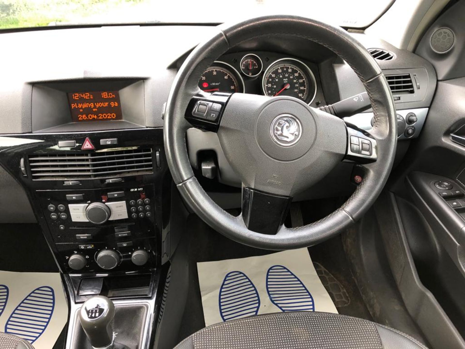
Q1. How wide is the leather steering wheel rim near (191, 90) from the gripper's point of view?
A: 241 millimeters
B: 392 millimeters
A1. B

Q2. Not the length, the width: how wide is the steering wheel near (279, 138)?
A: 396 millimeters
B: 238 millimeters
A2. A

